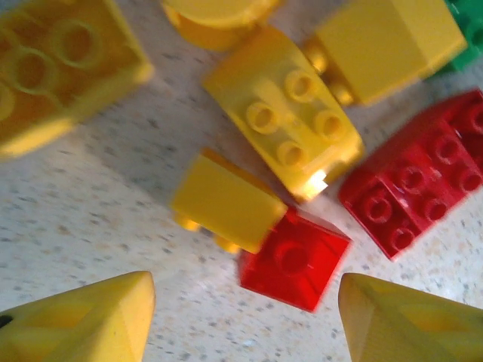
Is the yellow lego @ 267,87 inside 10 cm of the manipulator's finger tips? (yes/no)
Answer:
Yes.
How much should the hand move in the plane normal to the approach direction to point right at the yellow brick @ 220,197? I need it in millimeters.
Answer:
8 mm to the left, 27 mm up.
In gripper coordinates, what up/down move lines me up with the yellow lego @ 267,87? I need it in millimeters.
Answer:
56 mm up.
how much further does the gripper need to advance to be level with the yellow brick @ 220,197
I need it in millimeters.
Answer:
10 mm.
